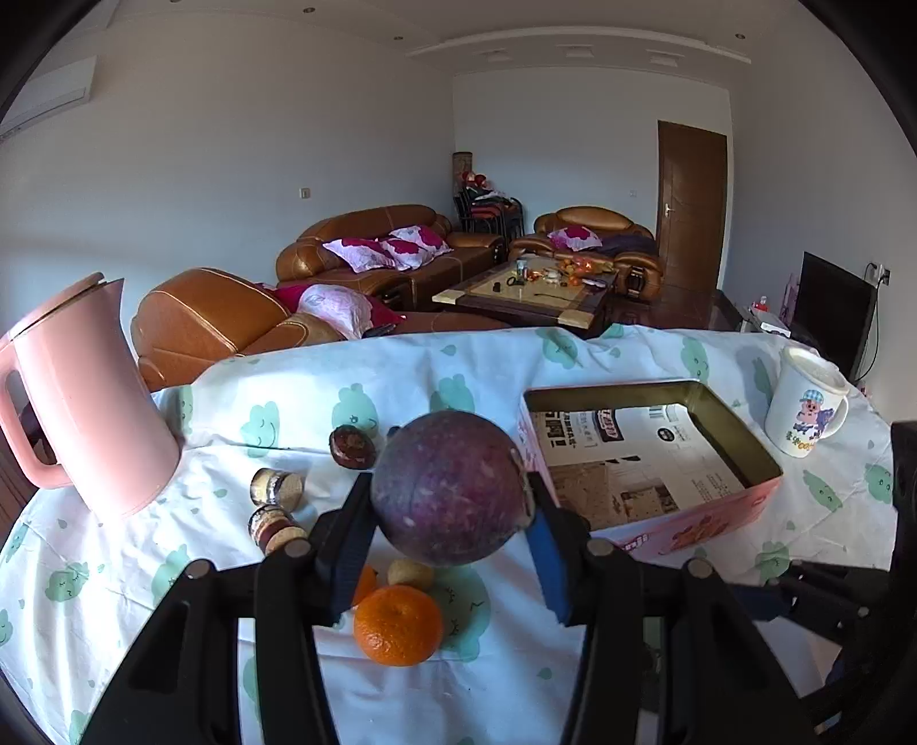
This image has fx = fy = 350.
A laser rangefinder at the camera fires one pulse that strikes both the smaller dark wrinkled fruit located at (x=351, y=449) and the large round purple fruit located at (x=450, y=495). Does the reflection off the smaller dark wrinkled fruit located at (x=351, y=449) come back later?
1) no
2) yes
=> 2) yes
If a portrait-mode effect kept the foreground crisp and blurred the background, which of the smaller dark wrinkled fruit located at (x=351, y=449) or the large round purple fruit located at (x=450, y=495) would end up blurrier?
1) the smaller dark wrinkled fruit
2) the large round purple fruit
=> 1) the smaller dark wrinkled fruit
